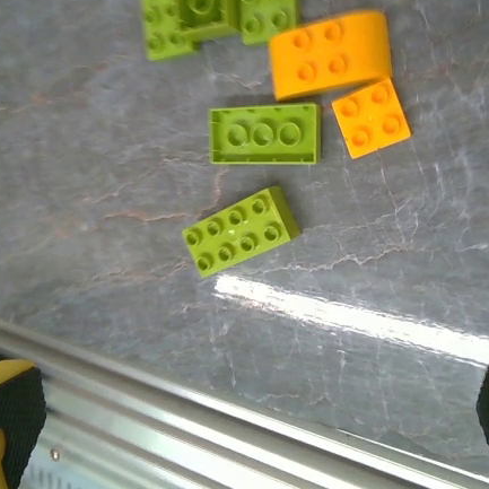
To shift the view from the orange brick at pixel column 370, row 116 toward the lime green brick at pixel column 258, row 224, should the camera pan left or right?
left
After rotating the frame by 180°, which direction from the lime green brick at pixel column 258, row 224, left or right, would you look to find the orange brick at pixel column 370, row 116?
left
